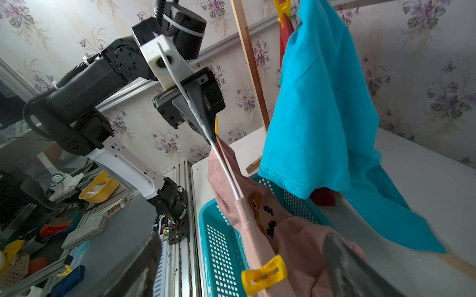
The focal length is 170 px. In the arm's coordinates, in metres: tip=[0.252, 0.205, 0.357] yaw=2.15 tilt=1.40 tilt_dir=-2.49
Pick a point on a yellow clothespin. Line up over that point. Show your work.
Yellow clothespin: at (260, 279)
Spot straight below the gripper: (262, 272)
Gap right in the image ≈ -0.002 m
Gap up in the image ≈ -0.002 m
Image right, in the arm's axes = (cos(yaw), sin(yaw)) = (cos(2.15), sin(2.15)) = (-0.547, 0.837)
Image up, in the arm's axes = (-sin(yaw), cos(yaw)) = (-0.837, -0.547)
Move = gap right · image right + gap up · image up = -0.002 · (-0.547, 0.837) + (-0.002) · (-0.837, -0.547) = (0.003, -0.001) m
Target = tip + move = (0.252, 0.205) + (0.003, -0.001) = (0.255, 0.204) m
Distance to move = √(0.003² + (-0.001)²) = 0.003 m
Lined up to begin with (within 0.02 m)? 0.003 < 0.02, so yes
